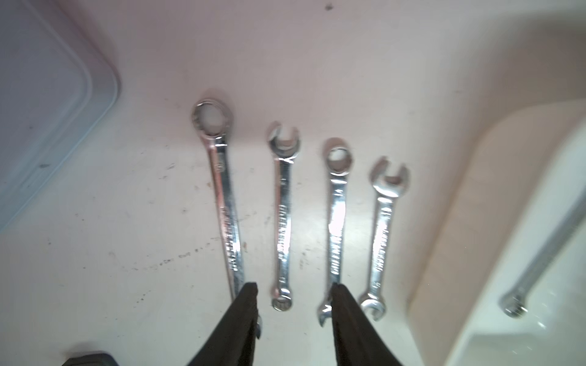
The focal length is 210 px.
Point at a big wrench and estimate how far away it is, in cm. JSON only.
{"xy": [338, 172], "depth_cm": 17.4}
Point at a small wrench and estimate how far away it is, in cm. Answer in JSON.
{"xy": [389, 186], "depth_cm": 17.6}
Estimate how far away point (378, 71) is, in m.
0.154
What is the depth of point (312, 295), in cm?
20.6
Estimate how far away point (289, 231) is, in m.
0.190
